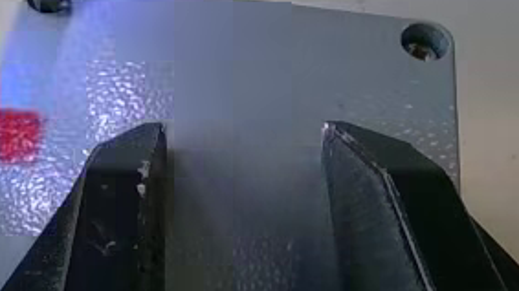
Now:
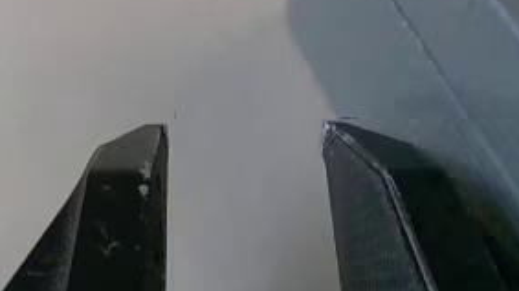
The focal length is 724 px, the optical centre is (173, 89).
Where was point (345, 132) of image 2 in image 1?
on the gripper
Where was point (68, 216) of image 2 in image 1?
on the gripper
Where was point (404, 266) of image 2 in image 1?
on the gripper
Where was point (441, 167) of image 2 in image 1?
on the gripper
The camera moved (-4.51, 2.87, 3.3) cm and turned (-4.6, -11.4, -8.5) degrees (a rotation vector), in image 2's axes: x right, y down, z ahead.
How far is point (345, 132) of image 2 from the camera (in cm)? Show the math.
In image 1: it moves with the camera, so can't triangulate
Estimated depth ≈ 9.3 cm
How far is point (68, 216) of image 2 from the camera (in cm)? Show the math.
In image 1: it moves with the camera, so can't triangulate
Estimated depth ≈ 7.4 cm
